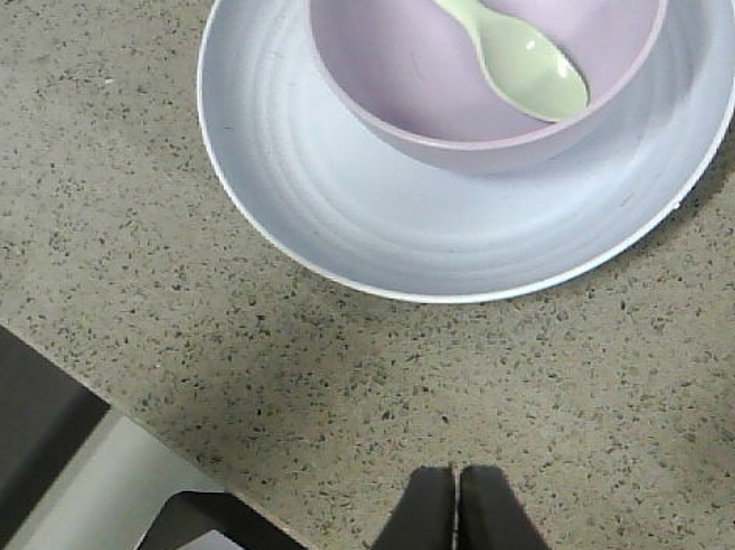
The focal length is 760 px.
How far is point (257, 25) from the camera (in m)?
0.333
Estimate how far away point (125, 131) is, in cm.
34.9
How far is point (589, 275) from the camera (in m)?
0.295
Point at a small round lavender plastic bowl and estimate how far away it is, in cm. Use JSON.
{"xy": [392, 53], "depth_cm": 32.3}
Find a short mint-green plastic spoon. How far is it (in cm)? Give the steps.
Pixel: (527, 69)
Edges: (480, 63), (523, 20)
Apparent span = √((523 - 480)² + (63 - 20)²) = 61 px
Actual span ≈ 2.5 cm
Distance from the camera = focal length × actual span / apparent span = 760 × 2.5 / 61 = 31.1 cm
